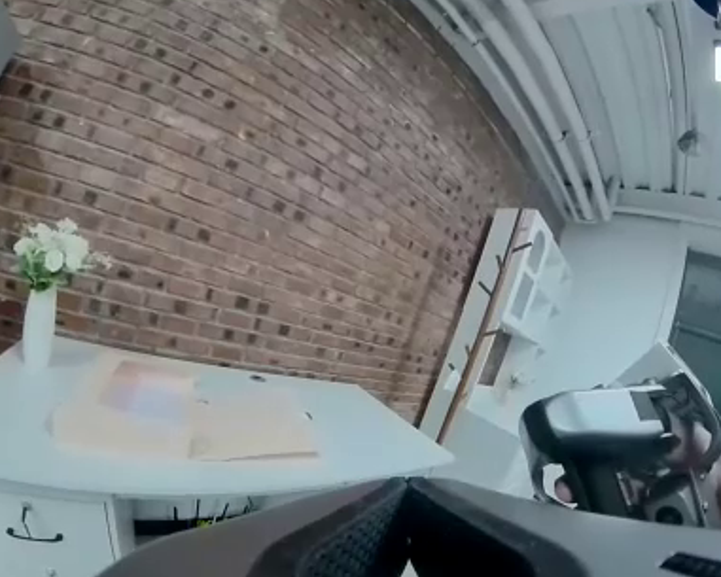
What's the camera's distance to pixel (282, 375)?
1. 375.7 inches
2. 88.5 inches
3. 43.0 inches
4. 182.4 inches
=> 3
How far apart, point to point, are pixel (282, 375) and pixel (402, 354)?
1. 12.4 inches
2. 6.2 inches
3. 24.9 inches
=> 3
Pixel (597, 367): how much farther than pixel (402, 354)?
1. 7.1 inches
2. 12.3 inches
=> 2
How much distance separates the camera from pixel (453, 78)?
1. 54.0 inches
2. 108.5 inches
=> 1
How much distance separates the camera from pixel (186, 443)?
1. 18.2 inches
2. 12.2 inches
=> 1
Find the distance between pixel (243, 426) and the camera.
1. 61.8 inches
2. 38.0 inches
3. 23.4 inches
=> 3
How far away does pixel (466, 524) sit from the point where this was shot?
1. 5.1 inches
2. 11.0 inches
3. 2.4 inches
4. 23.6 inches
=> 3
